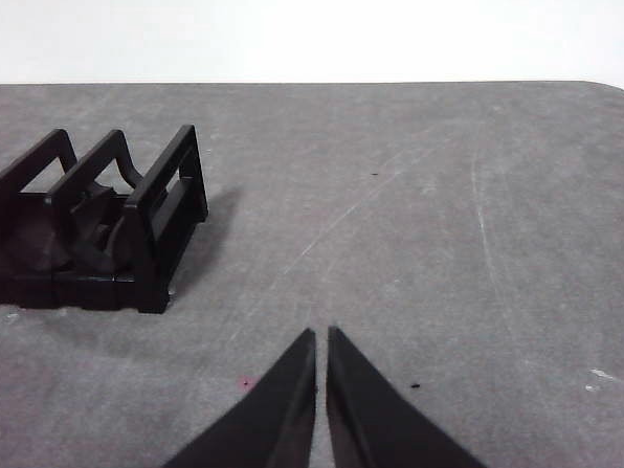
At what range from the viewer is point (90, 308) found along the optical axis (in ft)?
0.982

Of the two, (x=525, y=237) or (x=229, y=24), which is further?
(x=229, y=24)

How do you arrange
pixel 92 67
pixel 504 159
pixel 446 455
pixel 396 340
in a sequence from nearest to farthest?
pixel 446 455 → pixel 396 340 → pixel 504 159 → pixel 92 67

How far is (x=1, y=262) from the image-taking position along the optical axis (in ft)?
1.058

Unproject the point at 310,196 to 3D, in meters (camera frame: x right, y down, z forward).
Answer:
(-0.001, -0.033, 0.415)

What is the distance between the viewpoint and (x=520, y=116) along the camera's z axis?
0.570 metres

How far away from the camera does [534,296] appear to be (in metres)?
0.305

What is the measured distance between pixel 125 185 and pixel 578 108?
1.786 feet

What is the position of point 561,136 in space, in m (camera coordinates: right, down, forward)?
(0.276, -0.108, 0.520)

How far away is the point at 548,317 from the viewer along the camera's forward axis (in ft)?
0.950

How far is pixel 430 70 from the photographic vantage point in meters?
0.664

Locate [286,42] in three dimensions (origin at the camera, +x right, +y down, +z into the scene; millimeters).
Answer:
(-35, -262, 646)

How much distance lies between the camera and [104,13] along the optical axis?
62.9 centimetres

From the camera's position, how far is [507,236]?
363 millimetres

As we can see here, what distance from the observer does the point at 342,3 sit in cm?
61.9

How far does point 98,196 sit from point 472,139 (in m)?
0.376

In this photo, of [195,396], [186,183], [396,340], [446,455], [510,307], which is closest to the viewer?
[446,455]

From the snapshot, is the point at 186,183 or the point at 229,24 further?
the point at 229,24

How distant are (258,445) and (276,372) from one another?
24mm

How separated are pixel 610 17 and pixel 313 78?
40.5 centimetres

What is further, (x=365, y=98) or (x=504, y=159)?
(x=365, y=98)

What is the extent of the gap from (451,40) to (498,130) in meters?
0.182

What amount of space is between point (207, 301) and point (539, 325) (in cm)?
20.6
